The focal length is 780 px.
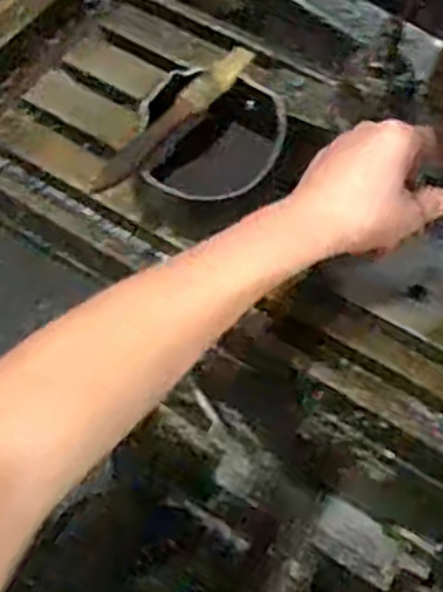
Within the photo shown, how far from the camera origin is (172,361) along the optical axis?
1.283ft

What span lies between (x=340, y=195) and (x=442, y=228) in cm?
12.7

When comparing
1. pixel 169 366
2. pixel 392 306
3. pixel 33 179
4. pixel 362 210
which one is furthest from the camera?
pixel 33 179

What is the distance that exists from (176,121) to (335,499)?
1.043 ft

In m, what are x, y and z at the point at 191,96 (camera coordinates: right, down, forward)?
(-0.021, -0.135, 0.518)

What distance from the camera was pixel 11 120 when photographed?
57.5cm

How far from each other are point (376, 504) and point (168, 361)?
0.303 metres

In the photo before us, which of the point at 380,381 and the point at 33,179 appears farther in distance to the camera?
the point at 33,179

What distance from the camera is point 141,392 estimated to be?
38.3 centimetres

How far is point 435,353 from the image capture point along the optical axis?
1.651 feet

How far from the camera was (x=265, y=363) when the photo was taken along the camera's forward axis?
634 millimetres

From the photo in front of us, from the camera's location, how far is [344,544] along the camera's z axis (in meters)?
0.633

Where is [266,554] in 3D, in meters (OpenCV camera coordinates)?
(0.034, 0.194, 0.641)

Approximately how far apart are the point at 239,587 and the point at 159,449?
0.124 meters

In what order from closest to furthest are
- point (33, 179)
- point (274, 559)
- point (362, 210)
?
point (362, 210), point (33, 179), point (274, 559)

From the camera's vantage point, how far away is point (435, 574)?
24.44 inches

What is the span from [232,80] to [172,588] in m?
0.393

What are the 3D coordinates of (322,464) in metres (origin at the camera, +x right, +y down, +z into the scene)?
(0.078, 0.127, 0.635)

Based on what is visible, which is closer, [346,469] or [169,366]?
[169,366]

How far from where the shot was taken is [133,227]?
0.562m

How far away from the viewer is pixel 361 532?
63.5cm

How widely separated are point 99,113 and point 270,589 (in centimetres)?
39.4

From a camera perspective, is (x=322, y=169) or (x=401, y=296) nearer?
(x=322, y=169)
